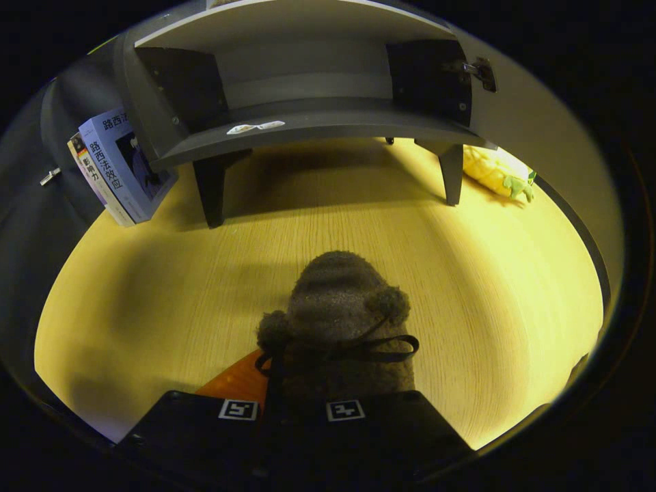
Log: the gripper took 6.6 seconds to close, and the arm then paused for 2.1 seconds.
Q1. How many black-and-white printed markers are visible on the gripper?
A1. Two

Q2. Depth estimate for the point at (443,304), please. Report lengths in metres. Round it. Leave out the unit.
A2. 0.17

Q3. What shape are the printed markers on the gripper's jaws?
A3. Roughly square

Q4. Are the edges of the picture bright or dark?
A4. Dark

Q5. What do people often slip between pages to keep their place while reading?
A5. A bookmark

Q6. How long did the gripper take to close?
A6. The gripper took 6.6 seconds to close.

